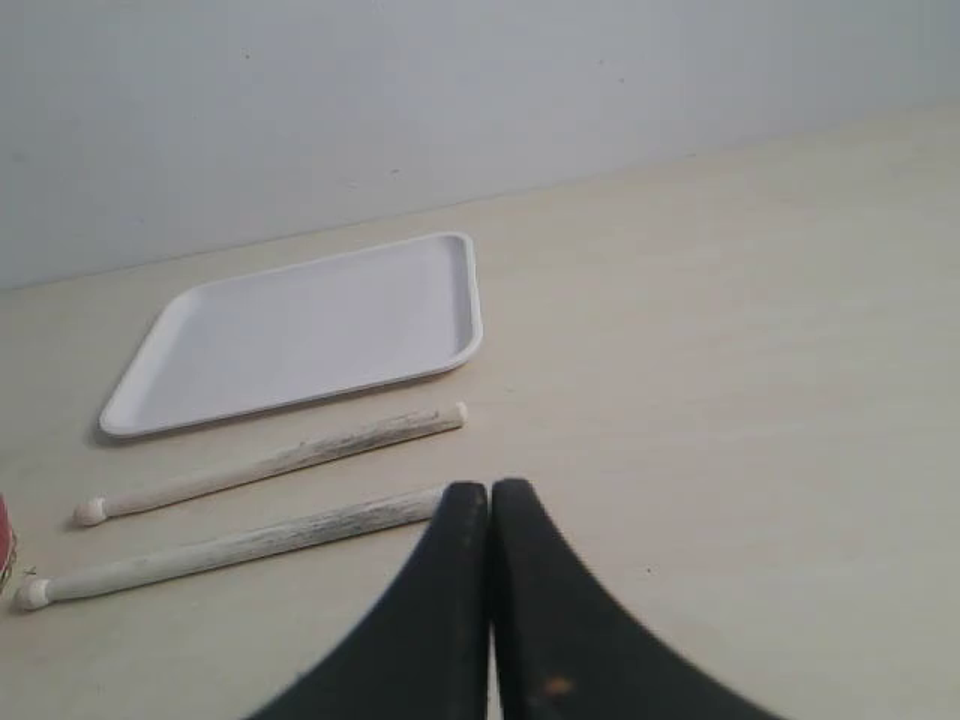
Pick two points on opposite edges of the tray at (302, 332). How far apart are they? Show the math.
Actual size ≈ 26.0 cm
Edge pixels: (127, 370), (477, 295)
Size in the image = √((477 − 127)² + (370 − 295)²) = 358 px
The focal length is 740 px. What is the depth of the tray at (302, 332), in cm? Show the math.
Distance from the camera = focal length × actual size ÷ size in the image = 740 × 26.0 ÷ 358 = 53.7 cm
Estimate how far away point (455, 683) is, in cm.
6.6
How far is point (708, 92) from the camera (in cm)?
62.0
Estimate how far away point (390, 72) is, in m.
0.610
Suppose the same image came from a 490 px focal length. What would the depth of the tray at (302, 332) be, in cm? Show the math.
Distance from the camera = focal length × actual size ÷ size in the image = 490 × 26.0 ÷ 358 = 35.6 cm
